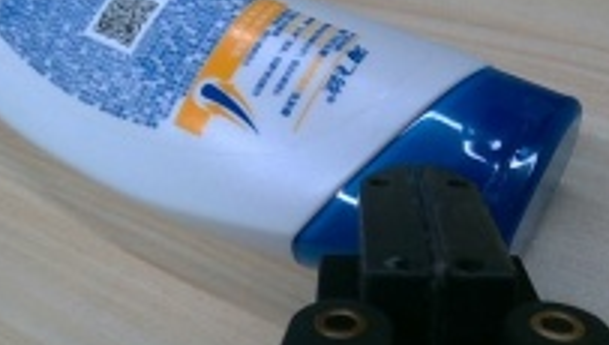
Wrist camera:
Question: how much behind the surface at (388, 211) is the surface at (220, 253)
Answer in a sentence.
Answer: Along the optical axis, the surface at (220, 253) is offset behind the surface at (388, 211) by 67mm.

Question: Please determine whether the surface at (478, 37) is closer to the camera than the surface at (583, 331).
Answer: no

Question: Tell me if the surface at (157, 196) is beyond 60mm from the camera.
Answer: yes

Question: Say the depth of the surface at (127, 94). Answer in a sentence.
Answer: The depth of the surface at (127, 94) is 144mm.

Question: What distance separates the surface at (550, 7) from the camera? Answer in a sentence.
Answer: Measured from the camera, the surface at (550, 7) is 170mm away.

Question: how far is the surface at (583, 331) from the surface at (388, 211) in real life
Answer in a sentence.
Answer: Between the surface at (388, 211) and the surface at (583, 331), the distance is 29mm.

